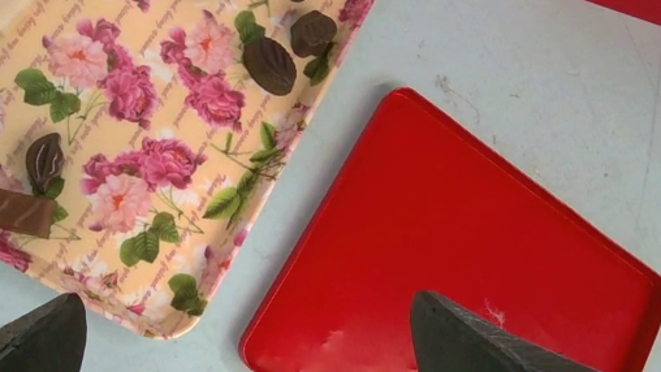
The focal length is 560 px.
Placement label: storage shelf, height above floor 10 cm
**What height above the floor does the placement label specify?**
10 cm

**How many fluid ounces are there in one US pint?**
16 fluid ounces

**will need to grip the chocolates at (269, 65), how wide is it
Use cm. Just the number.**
2.5

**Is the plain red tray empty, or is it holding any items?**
The plain red tray appears to be empty in the visible area.

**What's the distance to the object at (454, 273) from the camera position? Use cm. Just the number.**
35.6

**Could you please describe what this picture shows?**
The picture shows a floral-patterned tray with several brown chocolates beside a plain red tray on a pale surface, with dark gripper fingers visible at the lower edge.

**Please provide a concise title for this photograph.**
Two Trays on a Pale Surface

